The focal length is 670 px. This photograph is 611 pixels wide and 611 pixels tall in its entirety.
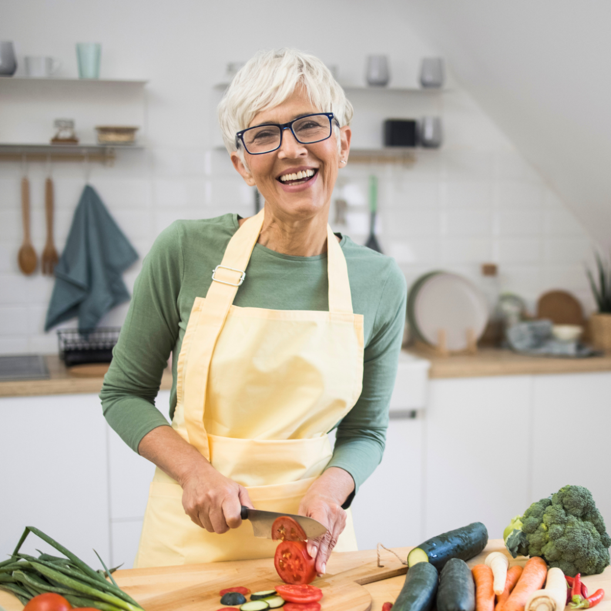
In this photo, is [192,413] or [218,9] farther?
[218,9]

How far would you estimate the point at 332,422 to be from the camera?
125cm

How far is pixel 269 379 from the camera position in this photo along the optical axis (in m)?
1.19

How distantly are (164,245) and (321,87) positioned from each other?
0.40 meters

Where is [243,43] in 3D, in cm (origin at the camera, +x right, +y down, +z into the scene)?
(-26, -111, 281)

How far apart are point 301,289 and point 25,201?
6.06 ft

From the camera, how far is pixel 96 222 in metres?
2.73

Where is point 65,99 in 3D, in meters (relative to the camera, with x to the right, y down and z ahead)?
(-0.96, -0.83, 2.68)

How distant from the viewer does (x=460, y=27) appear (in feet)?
8.80

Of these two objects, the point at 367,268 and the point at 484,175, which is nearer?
the point at 367,268

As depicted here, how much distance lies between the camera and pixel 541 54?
7.85 ft

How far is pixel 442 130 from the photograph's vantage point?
9.59ft

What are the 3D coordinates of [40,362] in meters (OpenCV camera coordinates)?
(-1.02, 0.22, 2.57)

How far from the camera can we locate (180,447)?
116 cm

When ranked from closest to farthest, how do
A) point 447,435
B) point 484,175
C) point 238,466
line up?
1. point 238,466
2. point 447,435
3. point 484,175

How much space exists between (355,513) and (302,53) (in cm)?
180

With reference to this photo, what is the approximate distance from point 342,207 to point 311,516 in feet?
6.66

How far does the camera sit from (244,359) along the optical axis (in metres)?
1.18

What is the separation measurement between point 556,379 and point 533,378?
97 mm

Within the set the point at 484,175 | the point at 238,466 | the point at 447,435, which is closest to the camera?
the point at 238,466

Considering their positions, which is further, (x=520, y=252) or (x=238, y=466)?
(x=520, y=252)

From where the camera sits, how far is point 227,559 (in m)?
1.16

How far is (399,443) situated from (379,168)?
123 centimetres
